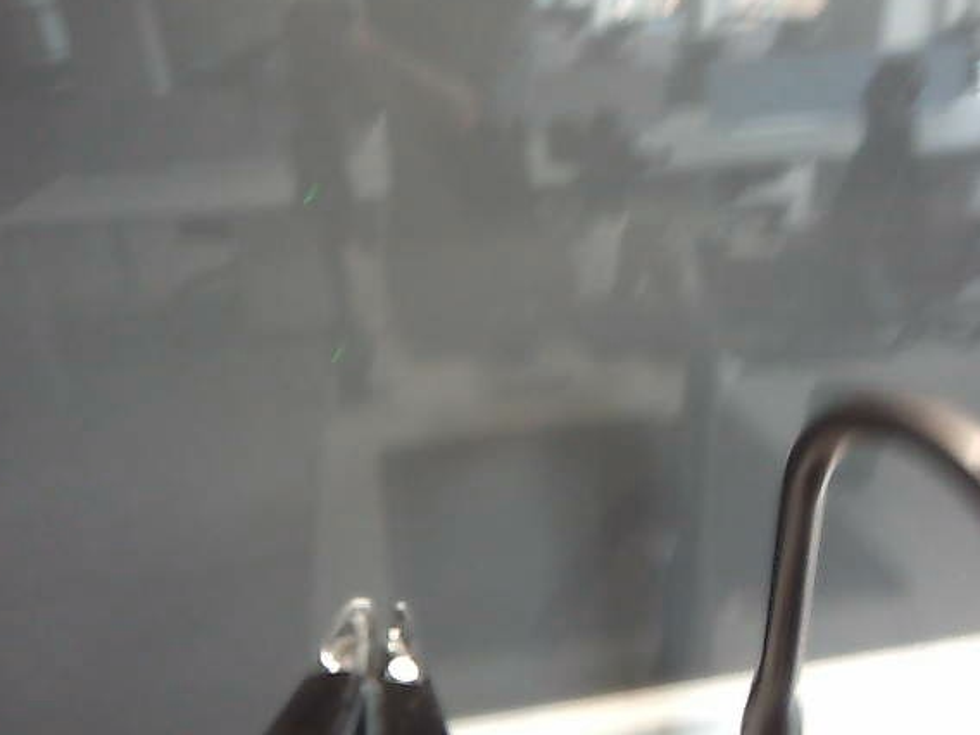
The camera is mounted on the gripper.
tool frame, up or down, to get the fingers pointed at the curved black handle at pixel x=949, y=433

Down.

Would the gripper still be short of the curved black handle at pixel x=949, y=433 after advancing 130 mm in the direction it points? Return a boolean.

True

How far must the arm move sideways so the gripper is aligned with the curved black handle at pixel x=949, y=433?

Right by 0.210 m.

